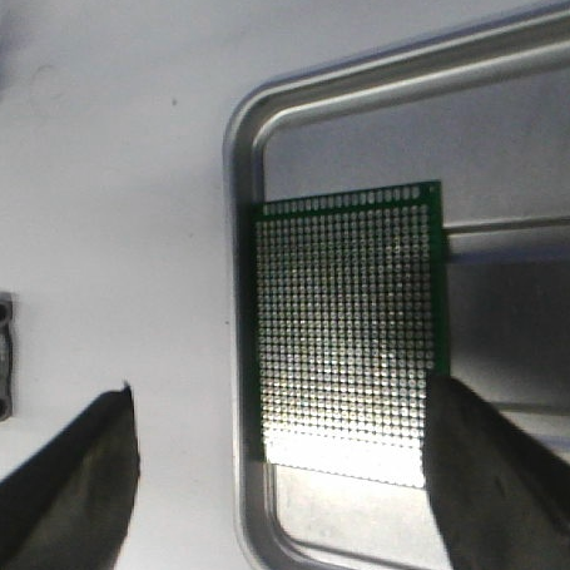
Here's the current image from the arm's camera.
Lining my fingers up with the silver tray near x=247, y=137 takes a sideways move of 1 cm to the left.
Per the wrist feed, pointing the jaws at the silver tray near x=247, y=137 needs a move up.
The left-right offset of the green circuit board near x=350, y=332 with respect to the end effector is 2 cm to the right.
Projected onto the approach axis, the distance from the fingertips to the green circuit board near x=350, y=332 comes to 6 cm.
